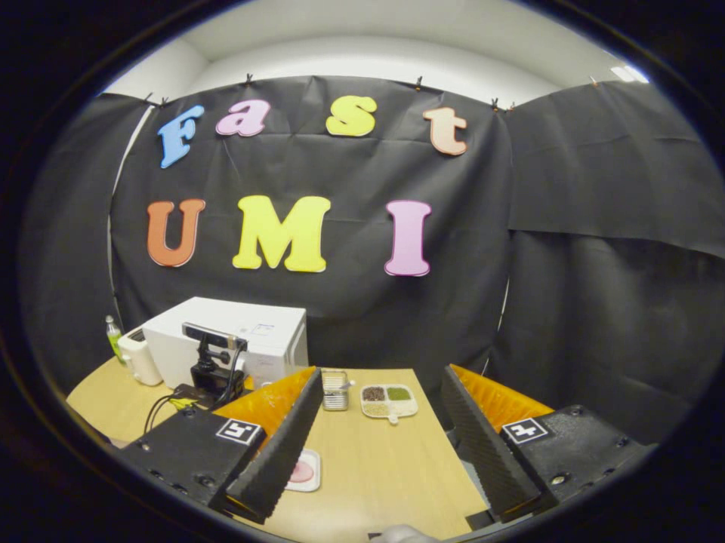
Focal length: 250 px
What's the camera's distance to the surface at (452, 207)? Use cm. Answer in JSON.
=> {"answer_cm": 92.2}
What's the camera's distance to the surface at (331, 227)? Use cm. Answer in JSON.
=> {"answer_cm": 87.8}
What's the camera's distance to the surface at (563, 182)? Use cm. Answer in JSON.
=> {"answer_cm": 68.4}
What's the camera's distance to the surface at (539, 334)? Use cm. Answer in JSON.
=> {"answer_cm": 84.2}
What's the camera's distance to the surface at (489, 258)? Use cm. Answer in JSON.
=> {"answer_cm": 97.5}
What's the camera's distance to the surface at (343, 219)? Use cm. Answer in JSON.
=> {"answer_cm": 88.4}
